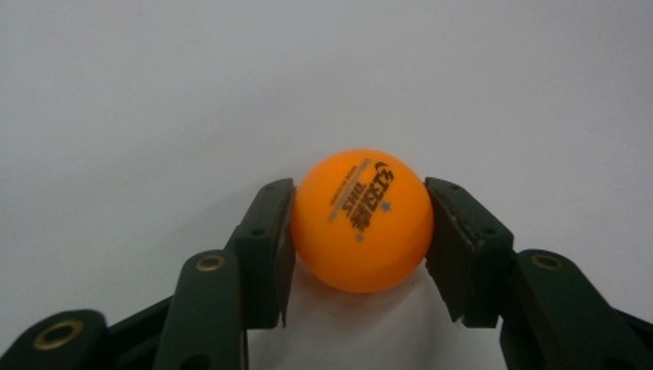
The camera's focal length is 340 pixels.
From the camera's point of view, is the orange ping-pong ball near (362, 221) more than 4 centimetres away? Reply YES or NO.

YES.

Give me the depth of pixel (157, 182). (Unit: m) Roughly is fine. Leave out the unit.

0.12

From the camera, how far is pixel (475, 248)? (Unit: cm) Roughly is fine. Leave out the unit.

7

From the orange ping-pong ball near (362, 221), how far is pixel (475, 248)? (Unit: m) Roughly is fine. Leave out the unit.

0.02

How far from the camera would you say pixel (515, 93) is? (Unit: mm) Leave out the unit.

163

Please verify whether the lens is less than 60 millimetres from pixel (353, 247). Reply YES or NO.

NO.

